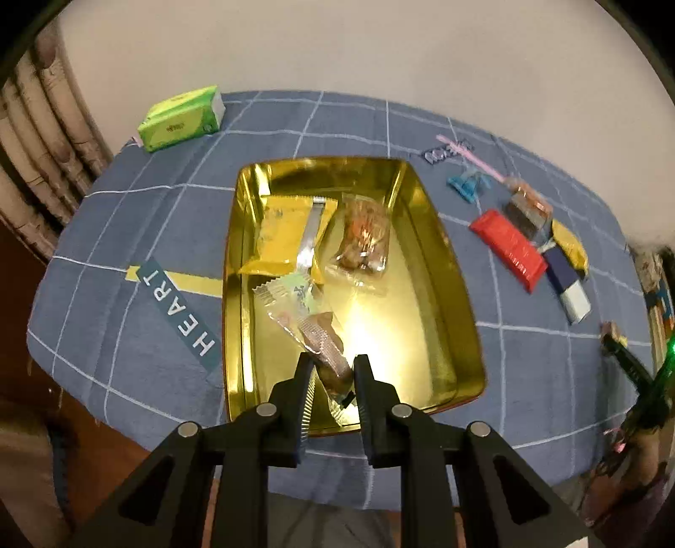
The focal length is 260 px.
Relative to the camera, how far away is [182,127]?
29.1cm

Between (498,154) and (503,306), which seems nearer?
(503,306)

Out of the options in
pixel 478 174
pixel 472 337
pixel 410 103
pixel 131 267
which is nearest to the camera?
pixel 472 337

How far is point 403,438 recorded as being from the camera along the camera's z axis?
0.068 meters

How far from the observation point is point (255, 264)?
0.208m

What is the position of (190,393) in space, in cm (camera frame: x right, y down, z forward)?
(-11.7, 8.4, 18.0)

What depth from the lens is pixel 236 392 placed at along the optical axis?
0.155m

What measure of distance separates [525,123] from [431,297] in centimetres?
48.5

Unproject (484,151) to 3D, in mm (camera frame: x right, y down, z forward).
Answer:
(268, -247, 351)

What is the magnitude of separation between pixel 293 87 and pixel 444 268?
0.458 meters

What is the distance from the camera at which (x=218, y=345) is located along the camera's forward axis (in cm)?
20.0

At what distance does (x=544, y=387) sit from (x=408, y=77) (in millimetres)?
524

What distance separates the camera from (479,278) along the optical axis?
0.242m

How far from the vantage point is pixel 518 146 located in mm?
388

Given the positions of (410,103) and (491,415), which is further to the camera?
(410,103)

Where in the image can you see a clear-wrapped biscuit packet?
[310,325]

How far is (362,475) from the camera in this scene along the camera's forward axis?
6.39 inches

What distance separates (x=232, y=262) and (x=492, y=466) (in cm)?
19.8
